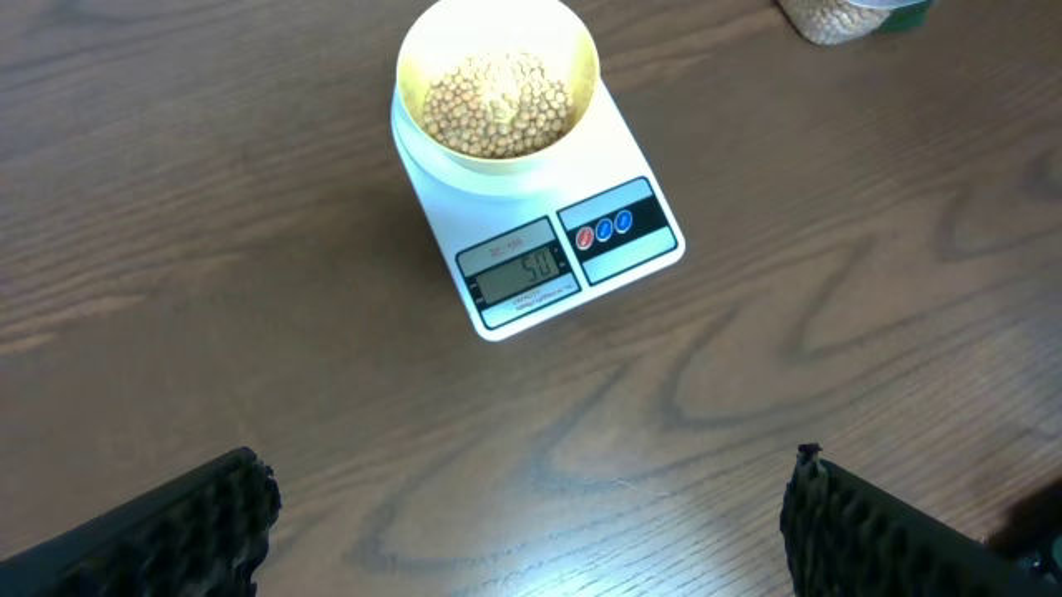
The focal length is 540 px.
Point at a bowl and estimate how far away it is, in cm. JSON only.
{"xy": [462, 30], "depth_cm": 34.3}
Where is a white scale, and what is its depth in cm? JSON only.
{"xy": [558, 231], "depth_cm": 35.6}
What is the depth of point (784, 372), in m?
0.357
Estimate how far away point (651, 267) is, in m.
0.358
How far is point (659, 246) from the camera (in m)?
0.360
